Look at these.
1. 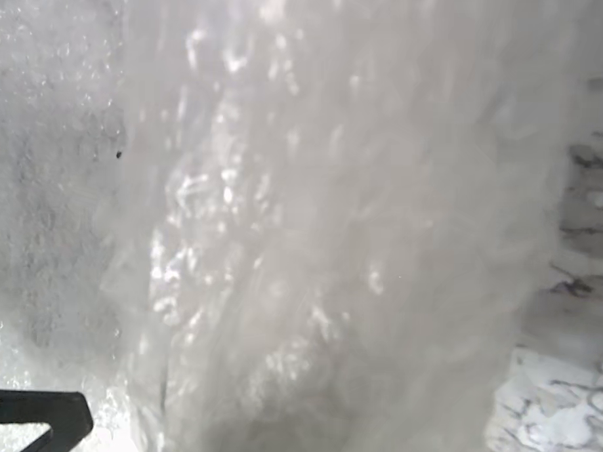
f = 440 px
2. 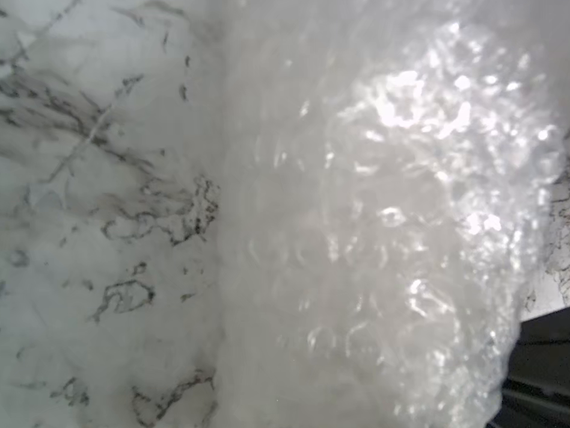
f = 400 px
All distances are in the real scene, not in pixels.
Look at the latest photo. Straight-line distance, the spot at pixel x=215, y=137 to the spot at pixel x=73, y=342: 2.6 inches.
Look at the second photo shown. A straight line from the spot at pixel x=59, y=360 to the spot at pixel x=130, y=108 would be 2.6 inches long.
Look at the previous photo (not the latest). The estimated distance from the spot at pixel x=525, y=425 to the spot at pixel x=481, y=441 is 0.4 inches.
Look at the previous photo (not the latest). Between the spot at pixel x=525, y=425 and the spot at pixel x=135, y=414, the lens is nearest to the spot at pixel x=525, y=425.
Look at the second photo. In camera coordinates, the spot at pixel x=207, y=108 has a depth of 5.0 inches.
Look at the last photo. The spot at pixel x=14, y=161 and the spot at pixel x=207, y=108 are 2.0 inches apart.
